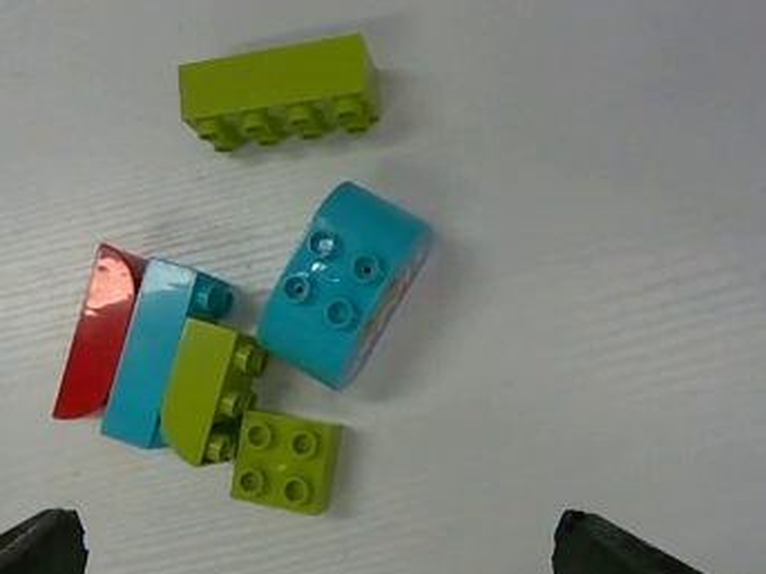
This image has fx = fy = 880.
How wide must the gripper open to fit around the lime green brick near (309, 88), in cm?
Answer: About 2.9 centimeters, judging by the image.
